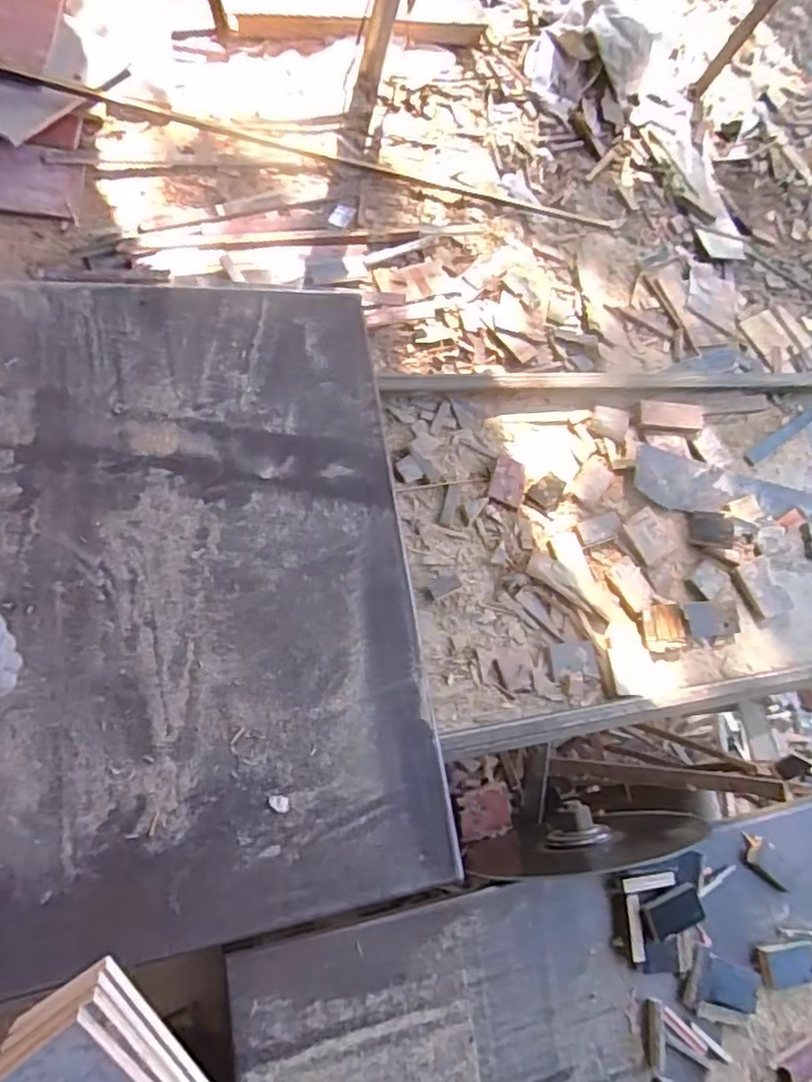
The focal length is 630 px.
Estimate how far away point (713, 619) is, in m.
0.911
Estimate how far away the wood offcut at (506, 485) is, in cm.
89.2
